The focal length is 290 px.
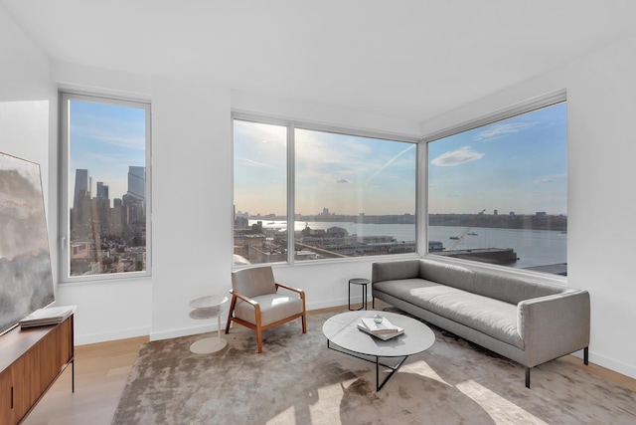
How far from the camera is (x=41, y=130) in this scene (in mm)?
2826

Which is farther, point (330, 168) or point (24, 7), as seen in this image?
point (330, 168)

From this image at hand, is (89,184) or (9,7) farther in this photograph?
(89,184)

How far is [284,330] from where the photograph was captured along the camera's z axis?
11.7 feet

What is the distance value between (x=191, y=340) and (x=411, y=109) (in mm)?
4376

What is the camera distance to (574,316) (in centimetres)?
263

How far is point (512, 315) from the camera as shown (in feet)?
9.09

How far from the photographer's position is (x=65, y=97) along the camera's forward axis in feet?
10.7

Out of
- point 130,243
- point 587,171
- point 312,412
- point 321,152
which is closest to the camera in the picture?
point 312,412

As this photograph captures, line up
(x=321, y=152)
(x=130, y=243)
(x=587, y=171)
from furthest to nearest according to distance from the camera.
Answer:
1. (x=321, y=152)
2. (x=130, y=243)
3. (x=587, y=171)

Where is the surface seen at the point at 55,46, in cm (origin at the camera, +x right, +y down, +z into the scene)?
(-253, -160, 281)

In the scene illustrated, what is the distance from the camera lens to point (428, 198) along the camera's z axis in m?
5.15

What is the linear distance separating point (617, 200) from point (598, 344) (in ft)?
4.49

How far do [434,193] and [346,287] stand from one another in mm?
2213

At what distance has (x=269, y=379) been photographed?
98.8 inches

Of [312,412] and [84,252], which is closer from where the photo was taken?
[312,412]

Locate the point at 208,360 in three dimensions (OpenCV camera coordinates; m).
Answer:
(-1.07, 1.44, 2.84)

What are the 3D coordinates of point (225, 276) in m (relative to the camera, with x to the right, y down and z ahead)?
(-1.17, 0.80, 3.69)

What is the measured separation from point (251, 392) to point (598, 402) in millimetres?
2644

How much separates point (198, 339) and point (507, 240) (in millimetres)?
4063

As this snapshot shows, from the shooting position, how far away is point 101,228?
11.2ft

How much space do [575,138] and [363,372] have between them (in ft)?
10.3

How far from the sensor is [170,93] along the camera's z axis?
11.2 ft
